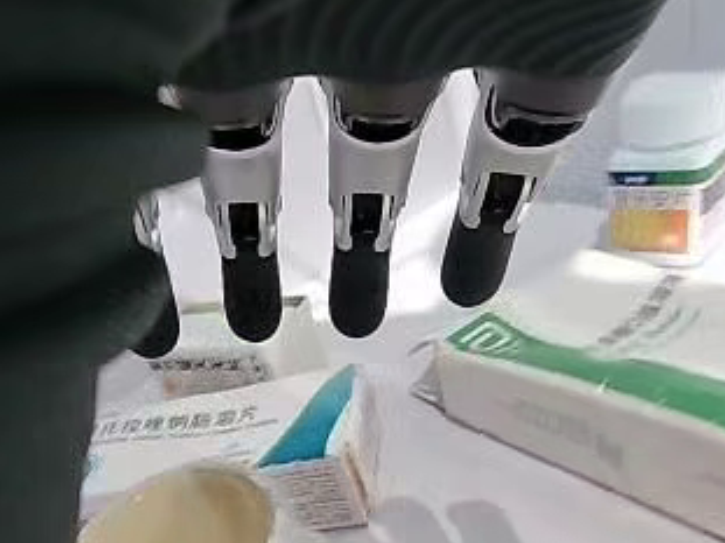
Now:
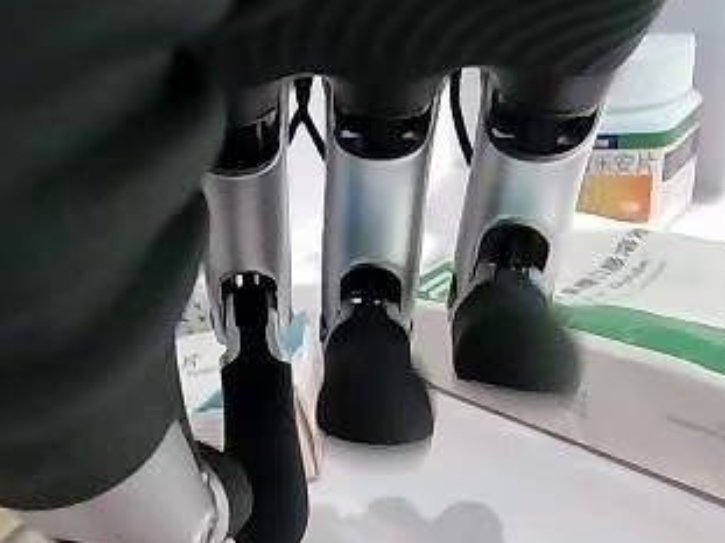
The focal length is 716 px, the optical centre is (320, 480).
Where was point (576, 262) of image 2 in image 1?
[613, 308]
